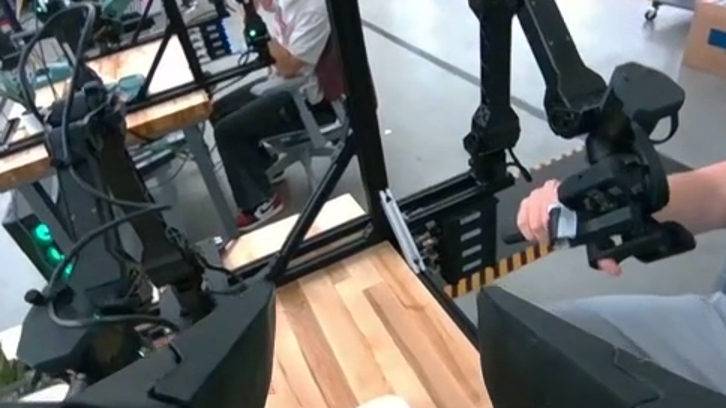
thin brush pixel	Can't see any thin brush
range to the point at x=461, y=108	3.25 metres
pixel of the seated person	x=293, y=12
